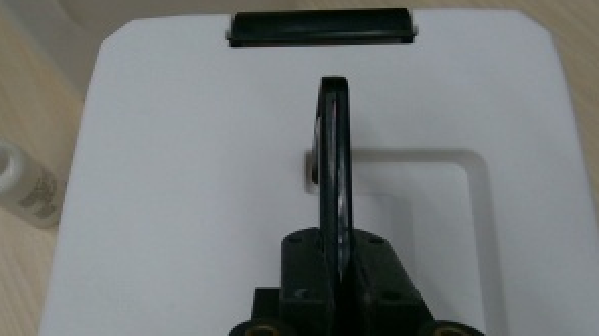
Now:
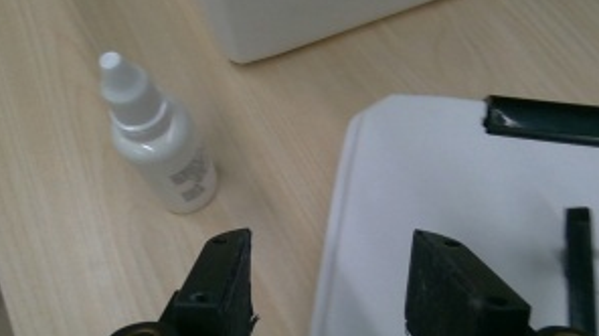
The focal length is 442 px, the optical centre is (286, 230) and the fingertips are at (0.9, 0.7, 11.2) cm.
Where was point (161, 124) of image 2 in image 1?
out of view
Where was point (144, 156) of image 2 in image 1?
out of view
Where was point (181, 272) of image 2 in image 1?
[45, 273]
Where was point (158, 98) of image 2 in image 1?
out of view
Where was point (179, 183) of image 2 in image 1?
[28, 206]
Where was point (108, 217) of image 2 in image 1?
out of view
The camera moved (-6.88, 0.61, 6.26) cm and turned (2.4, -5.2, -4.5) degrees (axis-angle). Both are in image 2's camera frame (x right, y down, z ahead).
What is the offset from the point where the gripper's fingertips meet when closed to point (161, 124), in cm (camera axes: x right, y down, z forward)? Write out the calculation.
Match in image 1: out of view, so can't triangulate
Depth ≈ 15.4 cm
Right of the camera = (x - centre x) × depth / focal length = (161 - 286) × 15.4 / 442 = -4.4 cm
Down from the camera = (y - centre y) × depth / focal length = (124 - 230) × 15.4 / 442 = -3.7 cm
Offset = (right, down, depth) - fingertips = (-4.4, -3.7, 15.4) - (0.9, 0.7, 11.2) = (-5.3, -4.4, 4.2) cm
Between the fingers? no
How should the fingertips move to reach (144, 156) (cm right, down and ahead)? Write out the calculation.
Match in image 1: out of view, so can't triangulate
Depth ≈ 16.0 cm
Right of the camera = (x - centre x) × depth / focal length = (144 - 286) × 16.0 / 442 = -5.1 cm
Down from the camera = (y - centre y) × depth / focal length = (156 - 230) × 16.0 / 442 = -2.7 cm
Offset = (right, down, depth) - fingertips = (-5.1, -2.7, 16.0) - (0.9, 0.7, 11.2) = (-6.0, -3.4, 4.8) cm
Between the fingers? no
